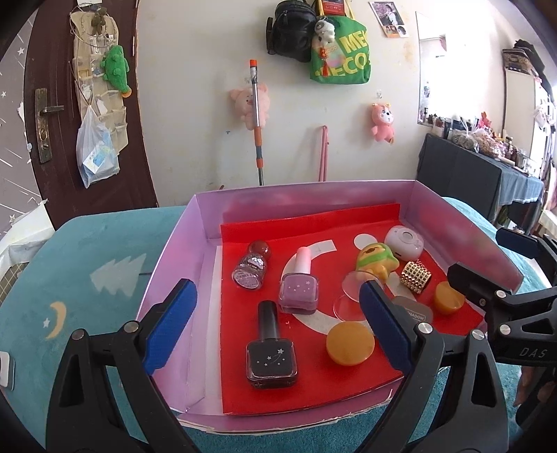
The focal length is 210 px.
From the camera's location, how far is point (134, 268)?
0.743 ft

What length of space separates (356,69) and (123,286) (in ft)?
3.84

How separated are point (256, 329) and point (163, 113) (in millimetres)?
1240

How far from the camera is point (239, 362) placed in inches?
5.43

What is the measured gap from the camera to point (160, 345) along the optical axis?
0.07 metres

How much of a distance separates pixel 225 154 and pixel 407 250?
1.12 m

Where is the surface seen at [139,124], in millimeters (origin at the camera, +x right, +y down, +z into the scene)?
(-794, -567, 963)

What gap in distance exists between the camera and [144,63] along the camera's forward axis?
786 mm

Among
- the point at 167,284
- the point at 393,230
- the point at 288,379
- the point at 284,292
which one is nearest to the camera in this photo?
the point at 288,379

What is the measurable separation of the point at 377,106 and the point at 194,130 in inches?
41.08

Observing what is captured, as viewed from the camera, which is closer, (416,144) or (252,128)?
(252,128)

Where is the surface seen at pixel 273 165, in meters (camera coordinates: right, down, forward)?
(-0.019, -0.325, 1.207)

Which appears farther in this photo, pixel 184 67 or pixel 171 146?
pixel 171 146

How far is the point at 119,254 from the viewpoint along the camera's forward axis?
9.72 inches

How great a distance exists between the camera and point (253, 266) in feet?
0.65

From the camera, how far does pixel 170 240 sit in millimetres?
166

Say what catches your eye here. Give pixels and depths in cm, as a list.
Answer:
- black square nail-polish bottle [272, 352]: 12.7 cm
- shallow pink cardboard tray [181, 250]: 18.5 cm

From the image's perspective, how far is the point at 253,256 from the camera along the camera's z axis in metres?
0.20
